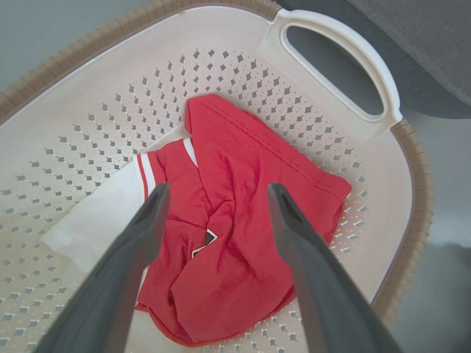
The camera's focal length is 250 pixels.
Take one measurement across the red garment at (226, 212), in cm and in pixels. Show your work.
Actual size ≈ 21.6 cm
Edges: (151, 317), (280, 138)
Size in the image = √((280 - 151)² + (317 - 138)²) = 221 px
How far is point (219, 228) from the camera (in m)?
0.24
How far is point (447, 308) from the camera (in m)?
0.33
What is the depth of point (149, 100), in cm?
23.2
